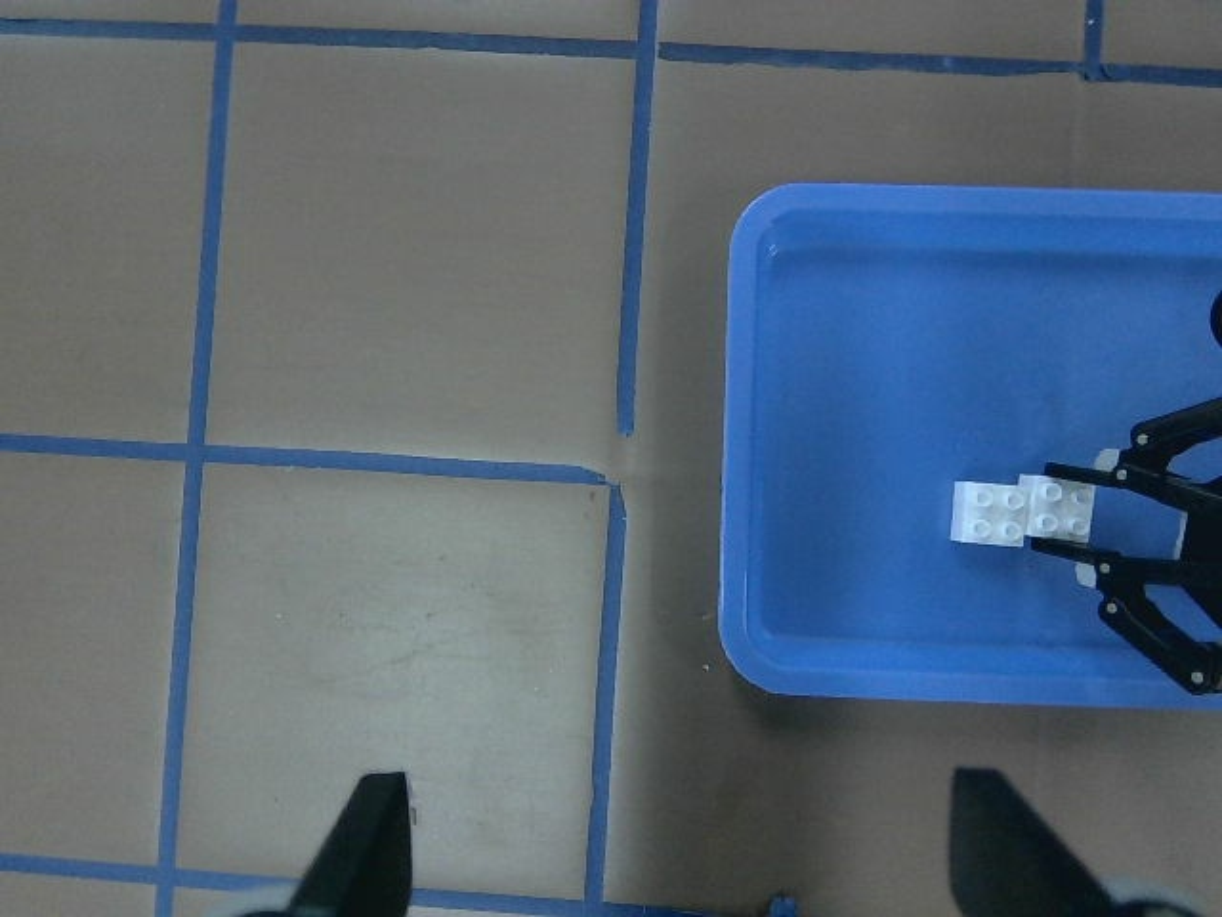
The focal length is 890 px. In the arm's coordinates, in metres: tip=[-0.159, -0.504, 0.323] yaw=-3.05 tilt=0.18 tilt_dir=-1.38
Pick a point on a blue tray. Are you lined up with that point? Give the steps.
Blue tray: at (930, 339)
Spot straight below the gripper: (656, 602)
Gap right in the picture ≈ 0.155 m
Gap up in the picture ≈ 0.141 m
Picture right, in the arm's axes = (cos(yaw), sin(yaw)) = (cos(-3.05), sin(-3.05)) = (-0.996, -0.091)
Picture up, in the arm's axes = (-sin(yaw), cos(yaw)) = (0.091, -0.996)
Move = gap right · picture right + gap up · picture up = 0.155 · (-0.996, -0.091) + 0.141 · (0.091, -0.996) = (-0.142, -0.155) m
New position = tip + move = (-0.159, -0.504) + (-0.142, -0.155) = (-0.301, -0.659) m
Distance to move = √((-0.142)² + (-0.155)²) = 0.210 m
Lined up (within 0.02 m)? 0.210 ≥ 0.02, so no
